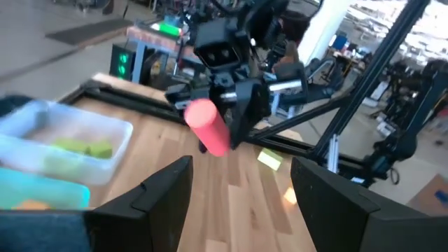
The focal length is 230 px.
Q1. How far to the side of the end effector does the teal bin at (24, 186) lie?
A1. Left 0.284 m

Q2. How far does the hand have to reach forward to get level with the teal bin at (24, 186)?
A2. About 0.161 m

Q3. up or down in the cam view to aim at the teal bin at (24, 186)
A3. Down

